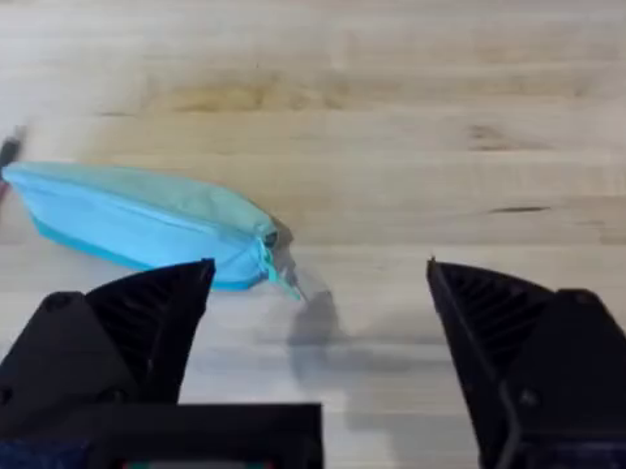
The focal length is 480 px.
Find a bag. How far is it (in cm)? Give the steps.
Pixel: (142, 215)
Endpoints: (7, 182), (270, 252)
Apparent size = √((270 − 7)² + (252 − 182)²) = 272 px
True size ≈ 21.8 cm
Depth = focal length × true size ÷ apparent size = 480 × 21.8 ÷ 272 = 38.5 cm
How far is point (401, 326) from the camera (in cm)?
41.9
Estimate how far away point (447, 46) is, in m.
0.478
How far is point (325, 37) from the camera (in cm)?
48.9
